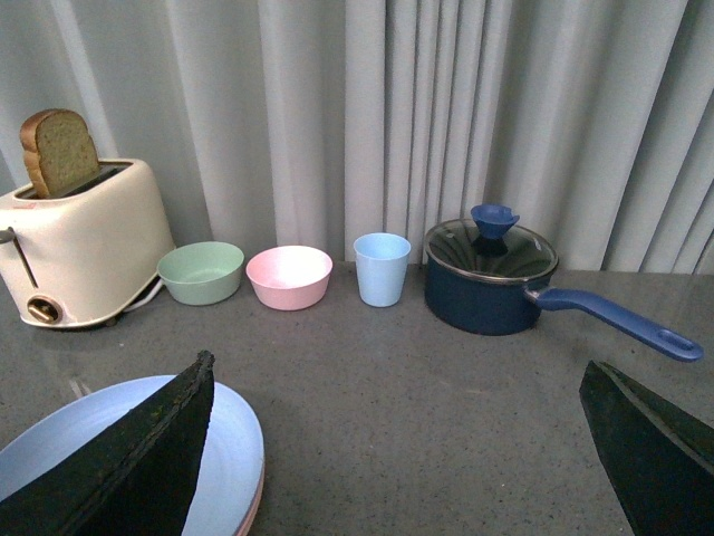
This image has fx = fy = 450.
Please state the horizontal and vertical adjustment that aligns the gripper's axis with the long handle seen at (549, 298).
To line the gripper up with the long handle seen at (549, 298) in its own frame, it should move 20.5 cm right and 20.3 cm down.
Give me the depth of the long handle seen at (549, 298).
As far as I can tell, the long handle seen at (549, 298) is 49.6 cm from the camera.
